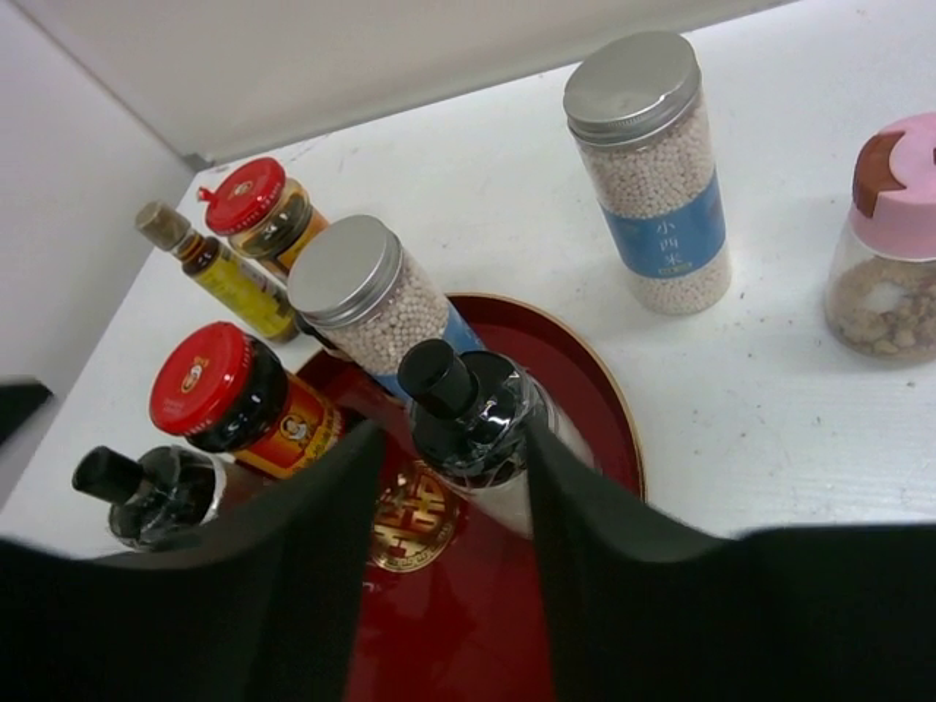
Q1. the tall silver-lidded jar @ (635, 103), width
Give it in cm. A rough figure will do. Number only.
A1. 6

Q2. Estimate how far the tall silver-lidded jar @ (635, 103) lies from the blue label @ (670, 244) in the physical scene. Give it in cm. A rough figure will do. Number only.
A2. 8

Q3. What's the z-distance of the tall silver-lidded jar @ (635, 103) from the camera? Give it in cm. A rough figure will do. Number only.
A3. 24

Q4. Please report the distance between the lens and the blue label @ (670, 244). Give it in cm. A rough figure will do. Number only.
A4. 29

